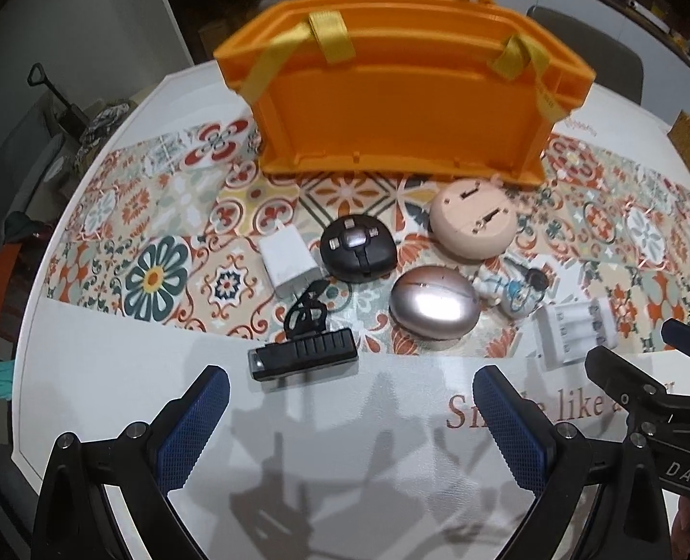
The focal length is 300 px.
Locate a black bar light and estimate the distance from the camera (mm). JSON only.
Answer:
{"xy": [304, 359], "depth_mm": 179}

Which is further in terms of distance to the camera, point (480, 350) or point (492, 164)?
point (492, 164)

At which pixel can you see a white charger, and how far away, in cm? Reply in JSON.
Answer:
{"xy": [287, 260], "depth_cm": 21.6}

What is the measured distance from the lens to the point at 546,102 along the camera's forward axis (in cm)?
14.6

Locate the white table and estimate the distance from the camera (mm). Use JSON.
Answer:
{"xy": [336, 477], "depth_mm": 170}

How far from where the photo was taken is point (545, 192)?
0.811 ft

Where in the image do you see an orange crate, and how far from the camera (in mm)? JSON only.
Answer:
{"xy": [403, 111], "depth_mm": 205}

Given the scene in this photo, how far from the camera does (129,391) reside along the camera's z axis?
207 millimetres

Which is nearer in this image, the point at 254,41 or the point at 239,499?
the point at 239,499

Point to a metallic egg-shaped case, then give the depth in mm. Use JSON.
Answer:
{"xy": [433, 301], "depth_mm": 185}

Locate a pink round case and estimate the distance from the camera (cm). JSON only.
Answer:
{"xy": [473, 224], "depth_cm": 20.0}

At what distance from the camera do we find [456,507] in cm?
15.1

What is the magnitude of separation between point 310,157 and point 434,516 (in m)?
0.319

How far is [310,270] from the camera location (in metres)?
0.212

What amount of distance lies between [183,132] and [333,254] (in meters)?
0.345

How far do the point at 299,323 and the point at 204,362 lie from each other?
3.69 inches

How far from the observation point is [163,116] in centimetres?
40.2

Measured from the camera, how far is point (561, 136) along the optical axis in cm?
28.7

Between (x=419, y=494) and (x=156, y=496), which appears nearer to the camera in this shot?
(x=156, y=496)

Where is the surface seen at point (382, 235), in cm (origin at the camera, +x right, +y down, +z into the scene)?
(2.7, -3.2, 21.4)

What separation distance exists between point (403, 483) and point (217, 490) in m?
0.140

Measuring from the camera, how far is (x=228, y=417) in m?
0.193

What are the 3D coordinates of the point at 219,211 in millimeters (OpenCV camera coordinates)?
(-125, -68, 273)
